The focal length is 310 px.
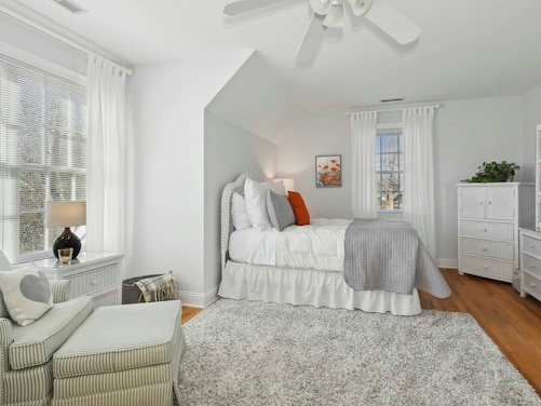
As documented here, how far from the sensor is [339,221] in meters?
3.85

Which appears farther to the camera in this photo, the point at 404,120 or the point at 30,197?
the point at 404,120

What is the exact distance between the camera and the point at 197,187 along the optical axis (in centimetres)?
309

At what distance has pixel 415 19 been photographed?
2.37m

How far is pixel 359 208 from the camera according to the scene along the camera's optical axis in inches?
191

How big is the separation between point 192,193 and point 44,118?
1366 millimetres

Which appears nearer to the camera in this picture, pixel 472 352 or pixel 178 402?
pixel 178 402

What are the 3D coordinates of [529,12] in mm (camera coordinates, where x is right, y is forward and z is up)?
(1954, 2245, 1440)

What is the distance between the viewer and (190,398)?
1.70 m

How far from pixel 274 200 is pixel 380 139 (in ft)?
8.48

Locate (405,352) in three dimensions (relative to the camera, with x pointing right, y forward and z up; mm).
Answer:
(936, 2144, -1032)

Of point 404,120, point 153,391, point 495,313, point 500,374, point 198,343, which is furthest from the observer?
point 404,120

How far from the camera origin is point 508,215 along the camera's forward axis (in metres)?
3.68

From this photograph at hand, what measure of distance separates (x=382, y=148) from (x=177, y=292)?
373 centimetres

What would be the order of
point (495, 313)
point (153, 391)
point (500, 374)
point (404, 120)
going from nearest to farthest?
1. point (153, 391)
2. point (500, 374)
3. point (495, 313)
4. point (404, 120)

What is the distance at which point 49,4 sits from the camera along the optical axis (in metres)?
2.23

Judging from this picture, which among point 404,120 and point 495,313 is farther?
point 404,120

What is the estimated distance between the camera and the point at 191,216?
311 cm

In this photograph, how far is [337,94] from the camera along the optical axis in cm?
420

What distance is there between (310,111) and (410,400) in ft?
14.2

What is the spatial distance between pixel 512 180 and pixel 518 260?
1317mm

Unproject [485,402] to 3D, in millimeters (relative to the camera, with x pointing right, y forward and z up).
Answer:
(1134, 1632, -1048)

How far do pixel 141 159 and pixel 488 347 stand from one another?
345 centimetres
